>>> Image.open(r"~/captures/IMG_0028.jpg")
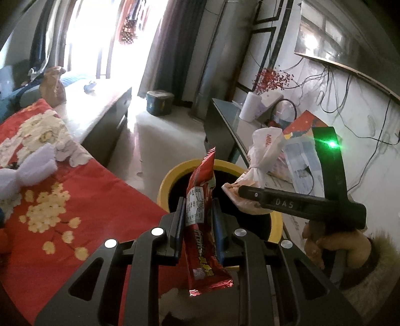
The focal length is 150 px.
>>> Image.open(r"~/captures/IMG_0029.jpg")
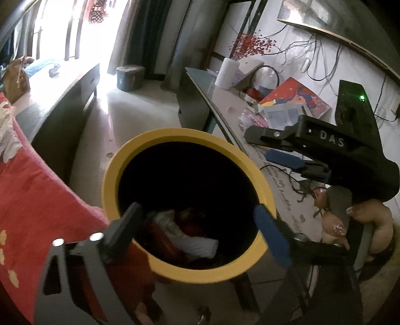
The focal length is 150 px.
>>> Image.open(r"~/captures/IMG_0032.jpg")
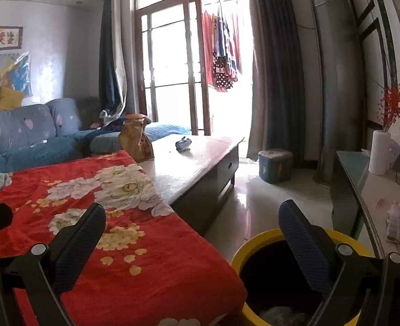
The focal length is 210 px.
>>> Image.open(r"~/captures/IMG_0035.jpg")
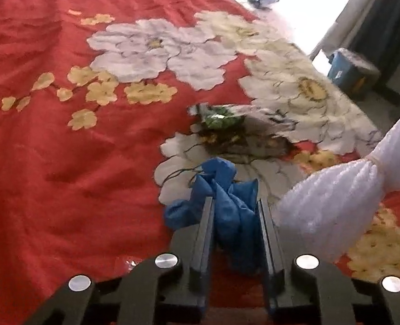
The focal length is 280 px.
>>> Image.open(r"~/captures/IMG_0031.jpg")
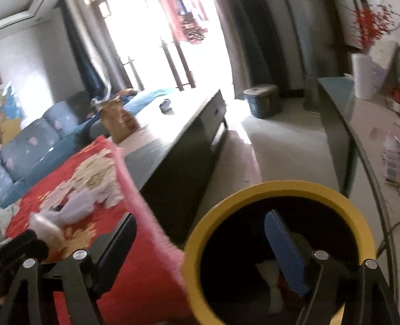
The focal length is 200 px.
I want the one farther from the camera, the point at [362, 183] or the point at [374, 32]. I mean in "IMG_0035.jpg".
The point at [374, 32]

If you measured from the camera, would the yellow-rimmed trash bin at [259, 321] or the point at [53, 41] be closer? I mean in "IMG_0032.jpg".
The yellow-rimmed trash bin at [259, 321]

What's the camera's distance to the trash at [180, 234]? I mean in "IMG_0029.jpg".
33.5 cm

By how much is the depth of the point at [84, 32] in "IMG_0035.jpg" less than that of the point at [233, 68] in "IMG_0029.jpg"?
47.2 cm

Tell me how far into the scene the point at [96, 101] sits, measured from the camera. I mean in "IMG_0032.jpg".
292.7 cm

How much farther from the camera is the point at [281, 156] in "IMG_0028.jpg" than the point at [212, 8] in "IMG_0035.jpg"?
20.8 cm

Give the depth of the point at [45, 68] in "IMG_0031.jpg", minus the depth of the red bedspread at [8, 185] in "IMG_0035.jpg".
207.9 cm

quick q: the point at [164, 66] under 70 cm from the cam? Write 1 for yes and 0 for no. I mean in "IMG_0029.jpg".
0

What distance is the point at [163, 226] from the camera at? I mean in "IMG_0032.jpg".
33.8 cm

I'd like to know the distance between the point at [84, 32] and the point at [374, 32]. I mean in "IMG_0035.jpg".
190.0 cm

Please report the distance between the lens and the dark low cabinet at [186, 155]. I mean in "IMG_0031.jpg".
91.3 cm

